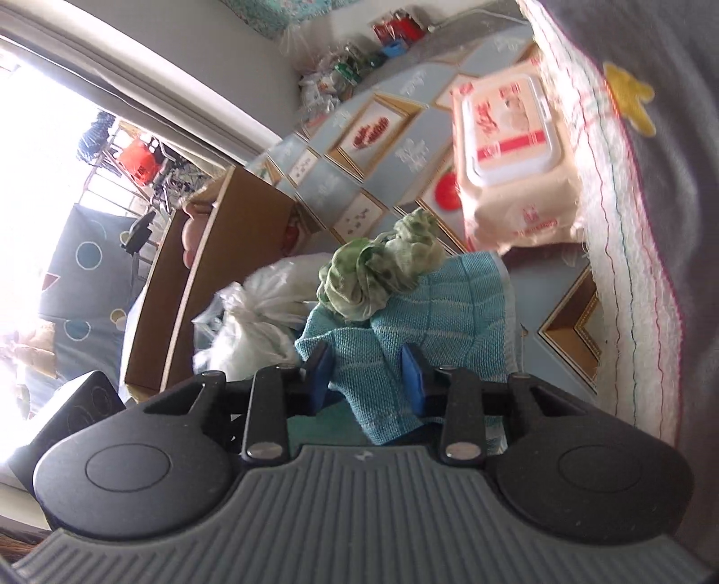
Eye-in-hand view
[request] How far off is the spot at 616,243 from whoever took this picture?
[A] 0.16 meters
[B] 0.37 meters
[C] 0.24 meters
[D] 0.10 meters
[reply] [A]
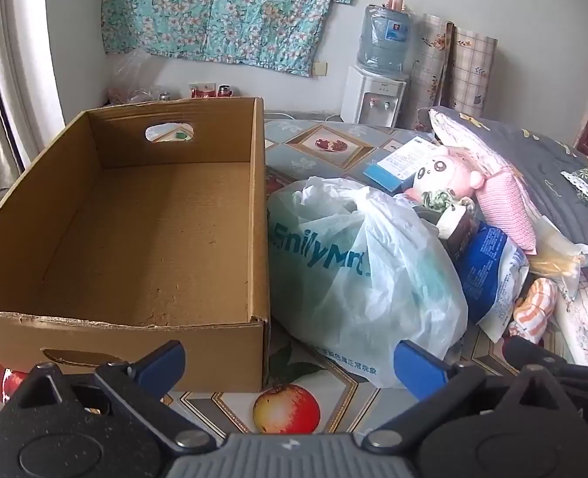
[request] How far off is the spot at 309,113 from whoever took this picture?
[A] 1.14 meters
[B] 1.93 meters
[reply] [B]
